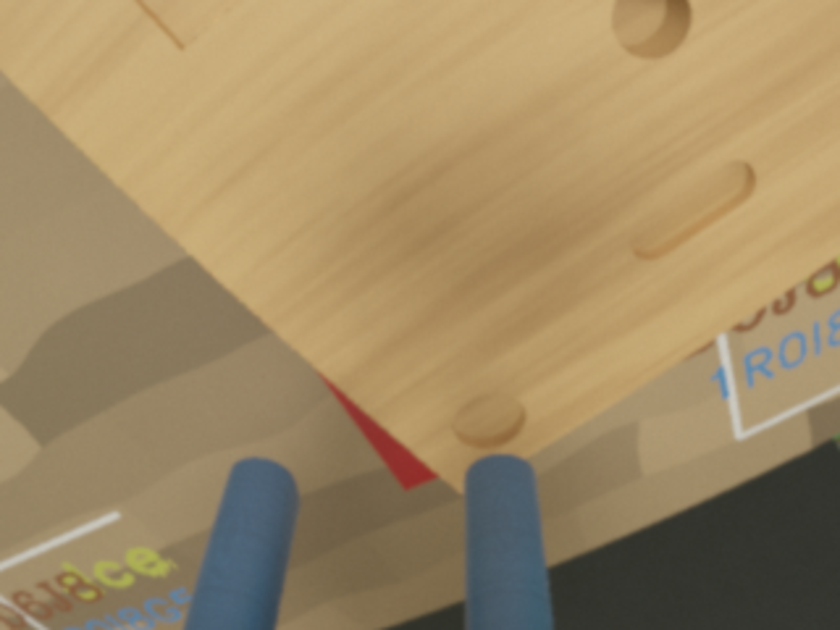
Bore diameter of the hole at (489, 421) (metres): 0.021 m
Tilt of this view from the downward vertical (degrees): 34°
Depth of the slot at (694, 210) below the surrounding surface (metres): 0.005 m
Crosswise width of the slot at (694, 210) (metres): 0.014 m
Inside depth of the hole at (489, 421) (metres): 0.005 m
